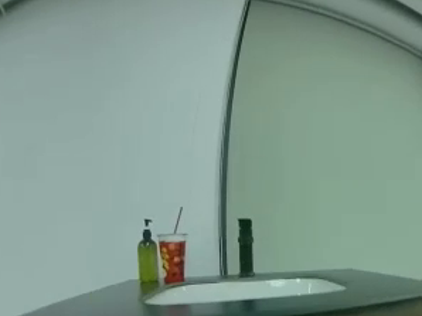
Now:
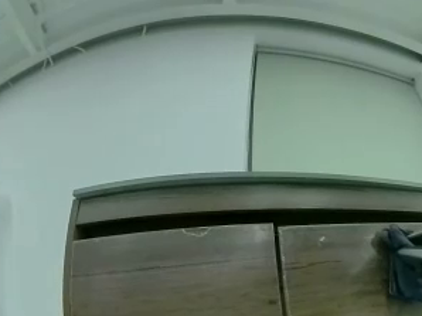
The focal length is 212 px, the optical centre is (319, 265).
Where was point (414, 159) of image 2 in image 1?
[414, 154]
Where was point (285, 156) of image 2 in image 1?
[267, 141]
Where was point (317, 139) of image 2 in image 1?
[308, 120]
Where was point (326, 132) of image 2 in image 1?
[320, 111]
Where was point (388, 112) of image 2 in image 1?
[396, 92]
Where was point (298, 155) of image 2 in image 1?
[283, 140]
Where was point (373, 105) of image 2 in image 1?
[380, 81]
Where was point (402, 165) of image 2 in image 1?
[400, 160]
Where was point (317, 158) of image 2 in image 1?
[306, 145]
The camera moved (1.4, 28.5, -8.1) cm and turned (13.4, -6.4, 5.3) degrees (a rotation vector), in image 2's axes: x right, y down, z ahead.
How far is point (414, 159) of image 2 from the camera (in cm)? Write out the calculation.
Same point in image 1: (414, 154)
Lens distortion: too large to triangulate
Depth by eye ≈ 139.5 cm
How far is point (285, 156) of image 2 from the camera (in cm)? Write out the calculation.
Same point in image 1: (267, 141)
Lens distortion: too large to triangulate
Depth by eye ≈ 113.9 cm
